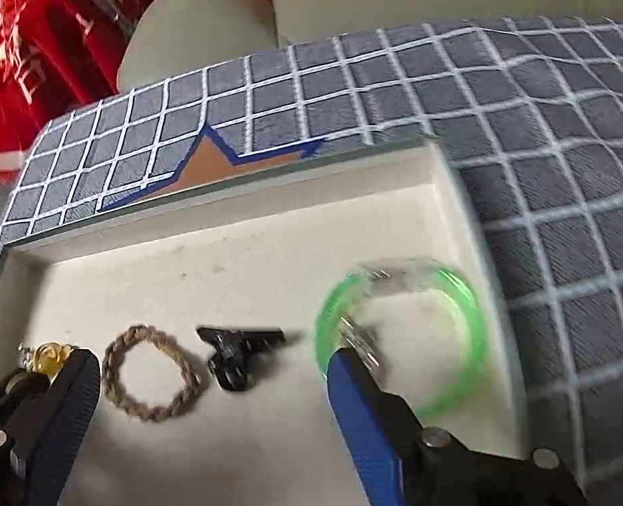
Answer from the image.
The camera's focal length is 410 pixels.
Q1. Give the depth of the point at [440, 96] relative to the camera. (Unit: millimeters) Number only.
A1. 255

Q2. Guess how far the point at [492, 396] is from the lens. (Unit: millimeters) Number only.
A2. 157

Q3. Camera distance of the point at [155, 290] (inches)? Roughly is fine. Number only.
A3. 9

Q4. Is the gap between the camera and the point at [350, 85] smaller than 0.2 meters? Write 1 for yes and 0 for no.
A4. 0

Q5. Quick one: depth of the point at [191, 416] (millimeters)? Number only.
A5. 179

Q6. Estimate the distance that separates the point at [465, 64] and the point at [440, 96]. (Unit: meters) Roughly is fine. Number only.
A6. 0.04

